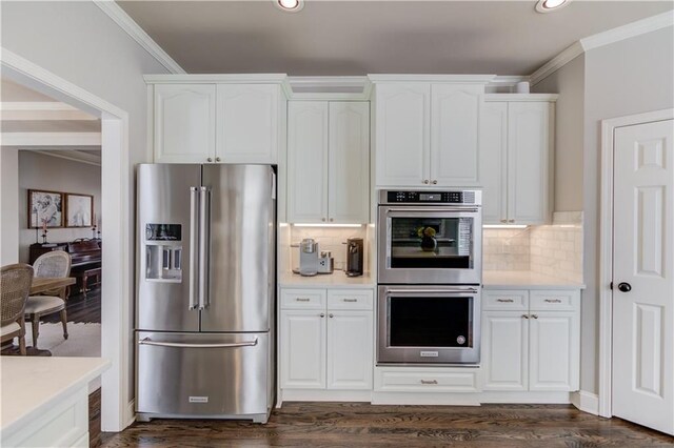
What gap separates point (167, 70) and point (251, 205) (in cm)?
160

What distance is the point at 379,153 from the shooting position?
8.92 feet

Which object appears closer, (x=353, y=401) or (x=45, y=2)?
(x=45, y=2)

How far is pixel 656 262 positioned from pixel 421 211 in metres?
1.60

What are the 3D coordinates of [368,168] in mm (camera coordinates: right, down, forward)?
(264, -469, 3000)

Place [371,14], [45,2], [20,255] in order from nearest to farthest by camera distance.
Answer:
[45,2] → [371,14] → [20,255]

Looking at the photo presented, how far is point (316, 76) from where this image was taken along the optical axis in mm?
3379

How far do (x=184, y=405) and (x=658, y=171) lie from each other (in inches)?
143

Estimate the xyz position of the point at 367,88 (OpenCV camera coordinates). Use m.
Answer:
(0.24, -1.10, 2.88)

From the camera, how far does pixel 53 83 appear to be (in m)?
1.80

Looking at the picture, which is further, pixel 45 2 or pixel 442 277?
pixel 442 277

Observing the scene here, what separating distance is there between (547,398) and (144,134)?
3.73 m

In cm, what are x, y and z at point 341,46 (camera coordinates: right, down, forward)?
(4, -141, 280)

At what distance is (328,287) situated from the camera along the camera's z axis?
2.70m

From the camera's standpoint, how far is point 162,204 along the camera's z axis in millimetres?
2461

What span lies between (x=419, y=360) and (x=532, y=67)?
2.73 meters

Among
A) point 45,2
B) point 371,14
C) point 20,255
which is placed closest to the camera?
point 45,2

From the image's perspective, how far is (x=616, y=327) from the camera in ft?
8.43

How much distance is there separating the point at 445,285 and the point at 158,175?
7.30 feet

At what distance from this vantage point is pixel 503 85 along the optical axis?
340 centimetres

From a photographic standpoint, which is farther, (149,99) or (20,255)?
(20,255)

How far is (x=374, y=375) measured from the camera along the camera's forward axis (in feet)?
8.84

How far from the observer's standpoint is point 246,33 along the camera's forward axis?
103 inches
